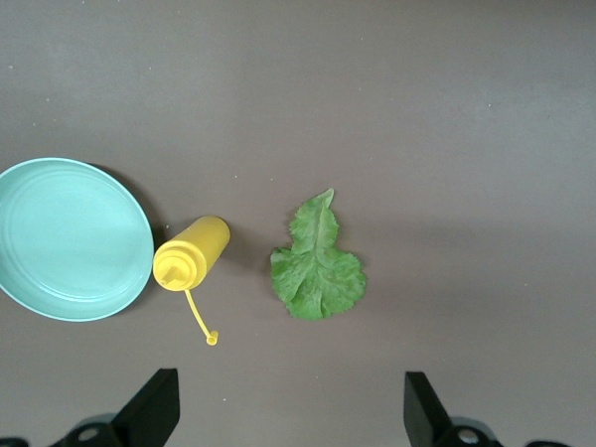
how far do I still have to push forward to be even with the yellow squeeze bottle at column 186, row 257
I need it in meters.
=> about 0.174 meters
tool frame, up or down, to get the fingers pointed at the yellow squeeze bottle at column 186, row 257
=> up
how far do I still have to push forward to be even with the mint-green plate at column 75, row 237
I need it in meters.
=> about 0.307 meters
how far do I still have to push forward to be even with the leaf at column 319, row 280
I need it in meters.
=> about 0.328 meters
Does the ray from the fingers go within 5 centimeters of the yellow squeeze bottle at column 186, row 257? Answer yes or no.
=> no
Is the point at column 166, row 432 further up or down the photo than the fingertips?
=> down
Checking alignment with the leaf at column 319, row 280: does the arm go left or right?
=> right
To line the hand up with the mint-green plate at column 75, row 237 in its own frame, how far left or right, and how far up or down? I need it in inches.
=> left: 11.1 inches, up: 1.1 inches
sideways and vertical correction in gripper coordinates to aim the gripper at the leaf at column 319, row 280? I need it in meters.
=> right: 0.013 meters, down: 0.030 meters
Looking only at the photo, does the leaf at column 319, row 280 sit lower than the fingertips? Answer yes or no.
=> no
